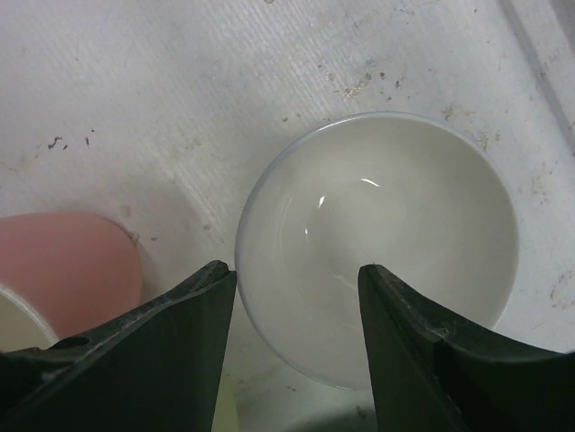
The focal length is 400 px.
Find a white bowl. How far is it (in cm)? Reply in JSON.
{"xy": [381, 192], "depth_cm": 20.4}
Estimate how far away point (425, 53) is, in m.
0.203
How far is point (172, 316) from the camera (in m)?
0.090
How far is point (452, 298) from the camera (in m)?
0.190
